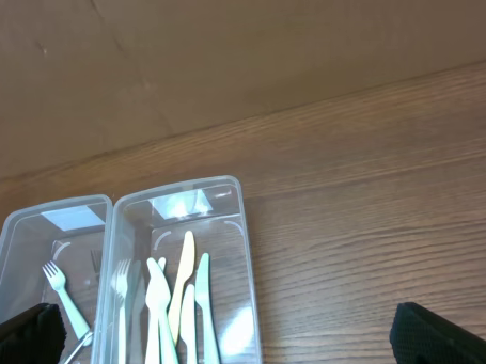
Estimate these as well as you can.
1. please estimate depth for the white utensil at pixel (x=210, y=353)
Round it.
45 cm
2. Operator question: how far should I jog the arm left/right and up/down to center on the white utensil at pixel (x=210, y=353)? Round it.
2 cm left, 31 cm down
